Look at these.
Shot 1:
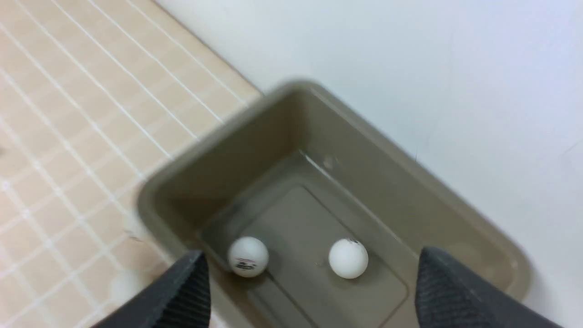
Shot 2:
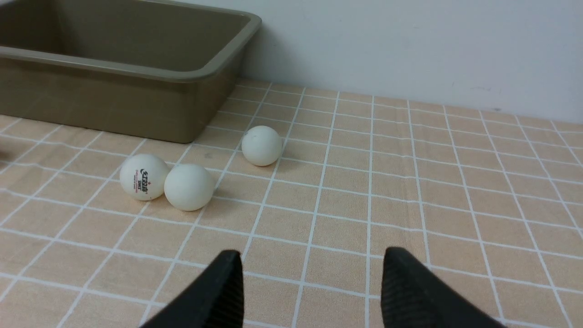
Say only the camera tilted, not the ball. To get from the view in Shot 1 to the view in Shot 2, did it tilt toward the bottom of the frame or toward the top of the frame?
toward the bottom of the frame
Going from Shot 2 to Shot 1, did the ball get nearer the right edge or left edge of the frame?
right edge
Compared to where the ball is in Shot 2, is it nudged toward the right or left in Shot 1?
right
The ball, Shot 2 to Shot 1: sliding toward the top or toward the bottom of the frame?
toward the bottom
